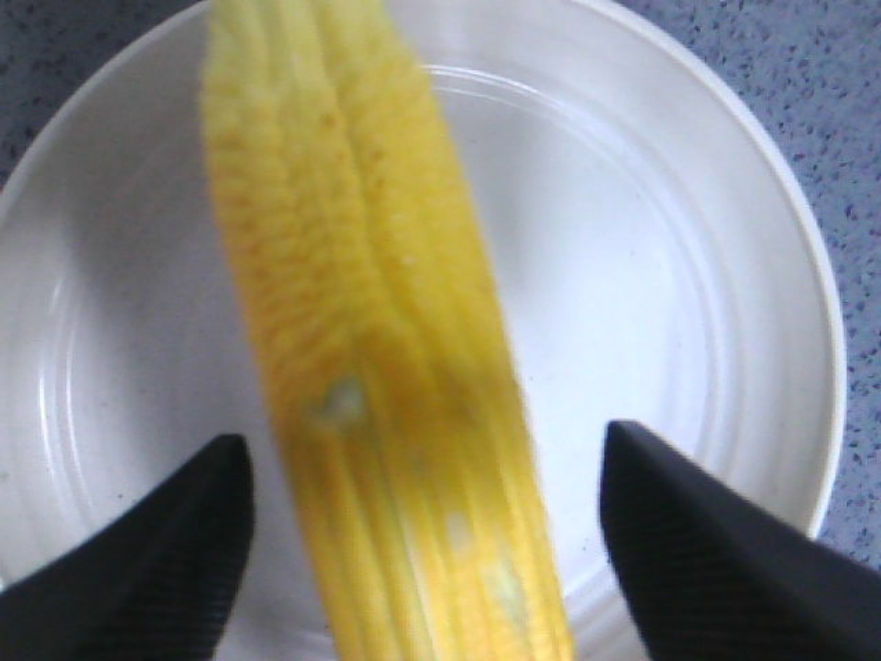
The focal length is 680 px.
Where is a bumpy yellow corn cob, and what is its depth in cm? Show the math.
Position in the image: (350, 230)
Edge pixels: (259, 365), (496, 302)
Size in the image = √((496 - 259)² + (365 - 302)²) = 245 px
True size ≈ 3.8 cm
Depth = focal length · true size / size in the image = 680 · 3.8 / 245 = 10.5 cm
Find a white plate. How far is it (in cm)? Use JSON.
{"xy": [665, 276], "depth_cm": 17.4}
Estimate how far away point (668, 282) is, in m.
0.174
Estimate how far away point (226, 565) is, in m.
0.102
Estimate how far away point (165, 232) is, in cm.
15.7
